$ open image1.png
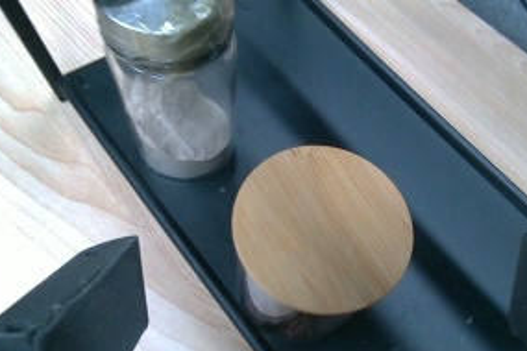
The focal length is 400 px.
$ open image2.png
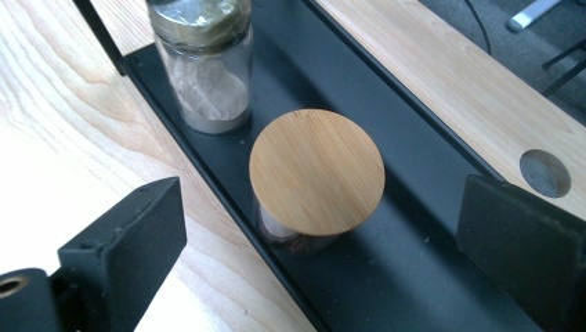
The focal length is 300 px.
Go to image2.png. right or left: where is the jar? Left.
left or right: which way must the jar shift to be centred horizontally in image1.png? Right.
